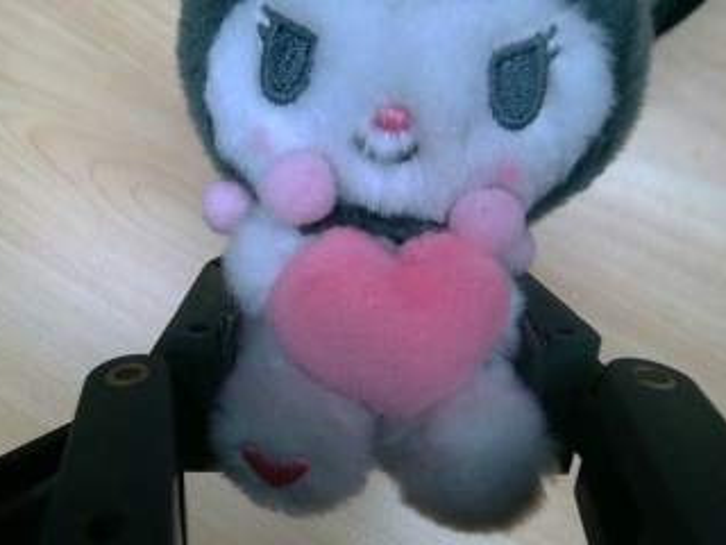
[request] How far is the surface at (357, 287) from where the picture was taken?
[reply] about 2.7 in
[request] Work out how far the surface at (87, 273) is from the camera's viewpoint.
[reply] about 7.8 in
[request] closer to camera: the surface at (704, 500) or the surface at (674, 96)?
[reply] the surface at (704, 500)
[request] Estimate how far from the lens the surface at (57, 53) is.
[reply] about 7.6 in
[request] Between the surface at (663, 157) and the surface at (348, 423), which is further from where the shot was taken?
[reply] the surface at (663, 157)
